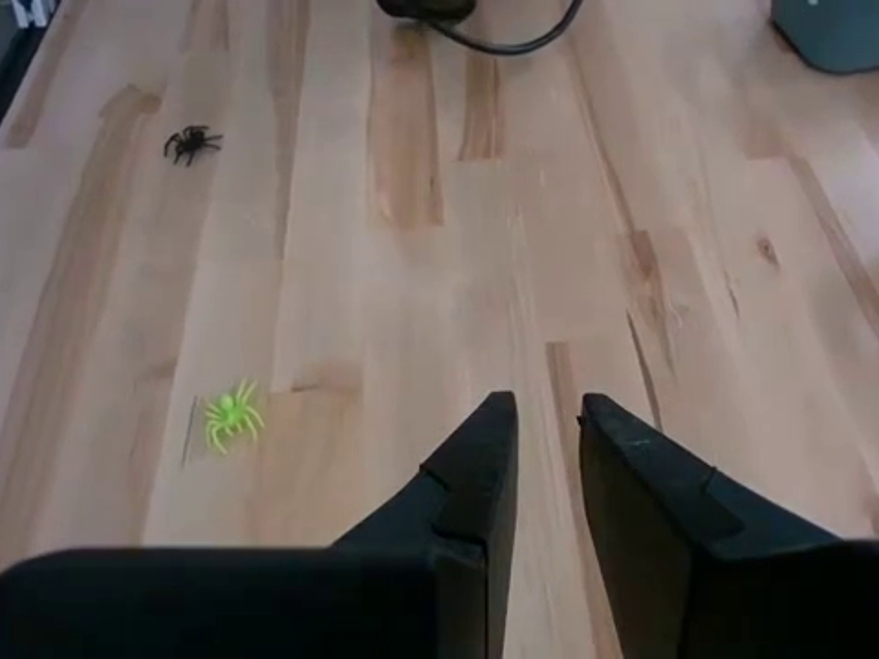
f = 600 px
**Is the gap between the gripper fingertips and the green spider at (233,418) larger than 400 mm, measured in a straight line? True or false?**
false

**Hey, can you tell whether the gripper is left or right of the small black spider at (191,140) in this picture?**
right

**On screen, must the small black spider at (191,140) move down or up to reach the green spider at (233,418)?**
down

